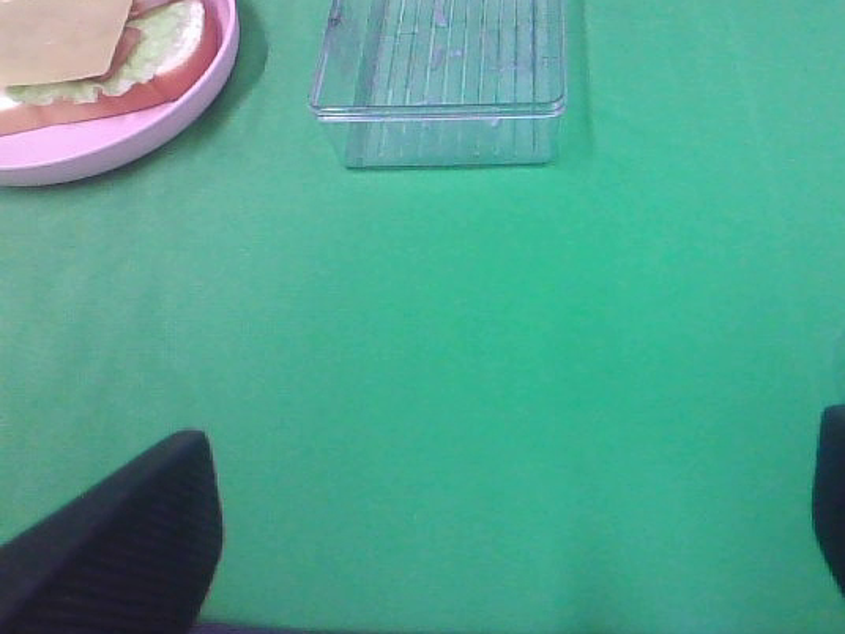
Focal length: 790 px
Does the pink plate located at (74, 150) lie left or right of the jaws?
left
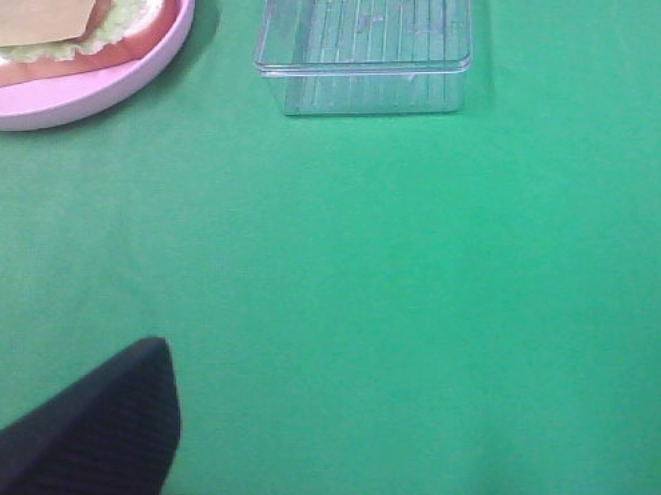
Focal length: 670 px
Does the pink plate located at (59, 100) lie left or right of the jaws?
left
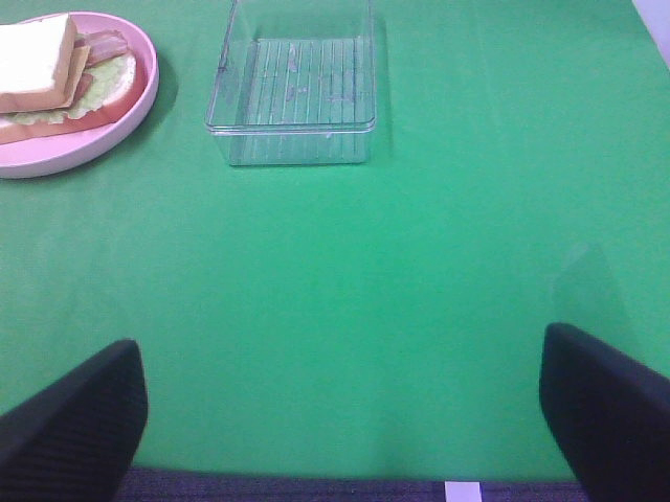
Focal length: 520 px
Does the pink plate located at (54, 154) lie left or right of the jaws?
left
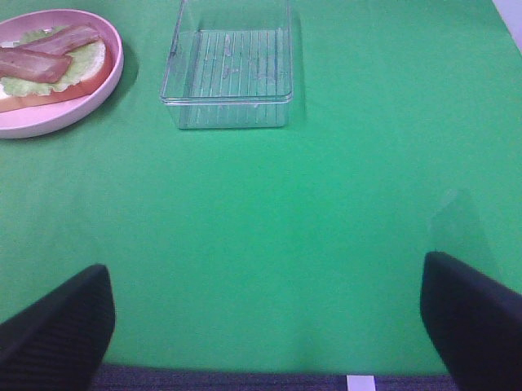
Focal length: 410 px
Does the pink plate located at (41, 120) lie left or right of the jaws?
left
